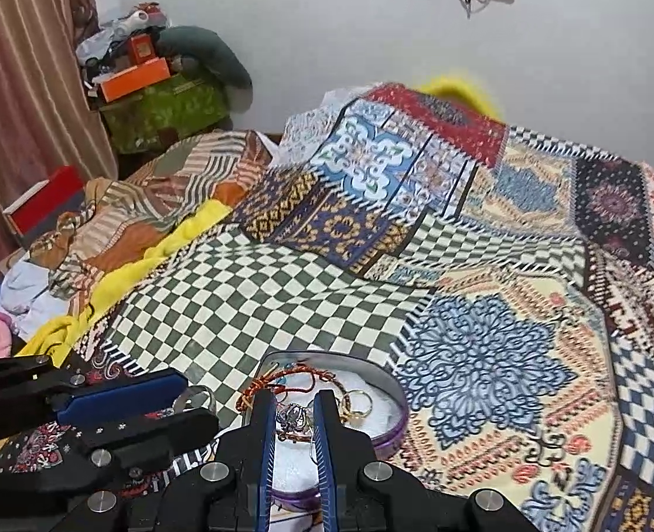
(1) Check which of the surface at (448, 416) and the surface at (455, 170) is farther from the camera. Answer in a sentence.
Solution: The surface at (455, 170) is the more distant one.
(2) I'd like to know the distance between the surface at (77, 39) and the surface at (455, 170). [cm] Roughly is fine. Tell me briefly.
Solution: 195 cm or so.
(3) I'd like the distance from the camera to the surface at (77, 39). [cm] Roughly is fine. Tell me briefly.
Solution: Roughly 128 cm.
